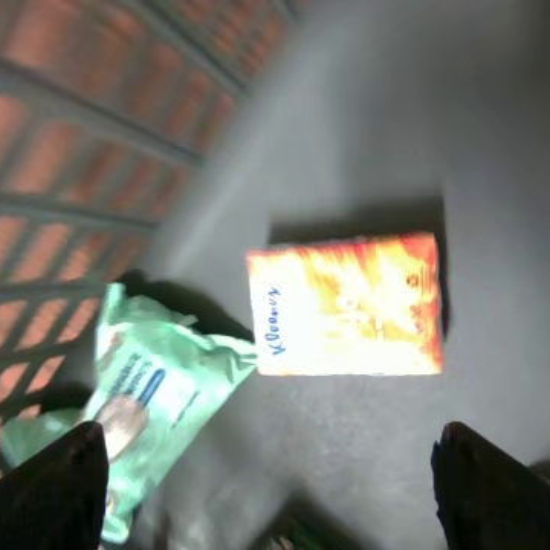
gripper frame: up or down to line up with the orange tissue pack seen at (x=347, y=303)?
It's down.
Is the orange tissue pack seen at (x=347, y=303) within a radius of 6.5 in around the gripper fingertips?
yes
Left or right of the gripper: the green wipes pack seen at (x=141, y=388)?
Left, I think.
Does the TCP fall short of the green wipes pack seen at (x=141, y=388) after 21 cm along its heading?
no
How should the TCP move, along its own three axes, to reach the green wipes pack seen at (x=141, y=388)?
Go 2.1 in left, 2.6 in down and 3.9 in forward.
